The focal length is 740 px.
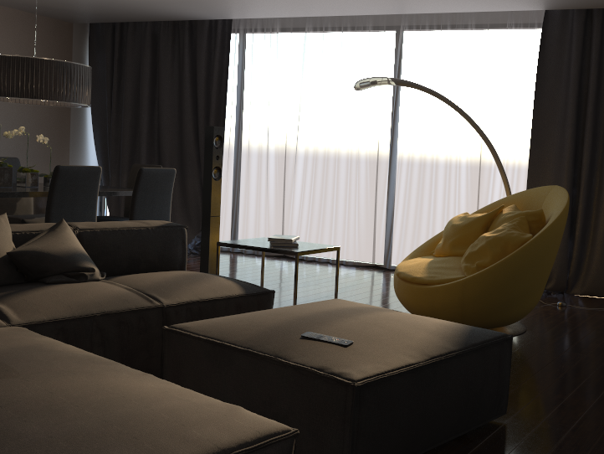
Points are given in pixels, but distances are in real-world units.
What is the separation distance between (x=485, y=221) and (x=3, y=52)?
18.5ft

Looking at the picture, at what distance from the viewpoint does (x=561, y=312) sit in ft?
18.3

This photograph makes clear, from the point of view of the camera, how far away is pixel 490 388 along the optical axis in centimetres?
297

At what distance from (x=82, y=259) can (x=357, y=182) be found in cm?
422

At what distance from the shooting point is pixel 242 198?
841cm

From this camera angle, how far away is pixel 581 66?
616cm

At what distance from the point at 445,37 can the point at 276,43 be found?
75.6 inches

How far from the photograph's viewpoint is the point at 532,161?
637 centimetres

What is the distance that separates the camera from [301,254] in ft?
14.0

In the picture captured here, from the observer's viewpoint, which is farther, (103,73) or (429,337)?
(103,73)

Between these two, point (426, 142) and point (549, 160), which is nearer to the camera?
point (549, 160)

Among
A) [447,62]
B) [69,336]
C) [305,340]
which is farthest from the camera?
[447,62]

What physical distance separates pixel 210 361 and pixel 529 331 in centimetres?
277

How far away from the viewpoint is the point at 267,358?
106 inches

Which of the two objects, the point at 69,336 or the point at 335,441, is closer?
the point at 335,441

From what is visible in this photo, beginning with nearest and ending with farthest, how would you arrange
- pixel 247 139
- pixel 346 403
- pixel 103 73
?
pixel 346 403, pixel 247 139, pixel 103 73

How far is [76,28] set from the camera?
8.93 meters

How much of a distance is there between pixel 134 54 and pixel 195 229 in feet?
7.05

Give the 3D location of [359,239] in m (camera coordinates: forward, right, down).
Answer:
(7.66, 0.60, 0.14)

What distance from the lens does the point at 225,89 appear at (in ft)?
27.1

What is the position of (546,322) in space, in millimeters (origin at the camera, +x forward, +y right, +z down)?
(5215, 1781, 699)

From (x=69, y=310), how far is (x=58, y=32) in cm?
626

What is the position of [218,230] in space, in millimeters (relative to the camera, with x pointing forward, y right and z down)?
(4955, -536, 23)
